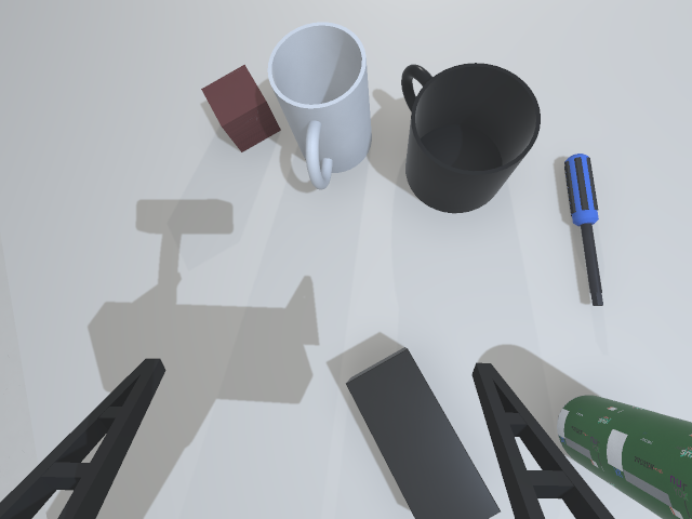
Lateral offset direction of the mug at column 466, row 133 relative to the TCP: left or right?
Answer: Right, no doubt.
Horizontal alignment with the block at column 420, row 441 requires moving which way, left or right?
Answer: Confirmed: right.
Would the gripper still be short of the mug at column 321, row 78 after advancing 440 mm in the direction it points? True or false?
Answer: false
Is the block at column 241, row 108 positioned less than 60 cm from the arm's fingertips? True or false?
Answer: true
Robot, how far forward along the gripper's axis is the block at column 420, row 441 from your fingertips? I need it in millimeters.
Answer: Looks like 50 mm.
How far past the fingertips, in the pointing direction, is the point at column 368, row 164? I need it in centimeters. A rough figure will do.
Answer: Roughly 26 cm ahead of the tips.
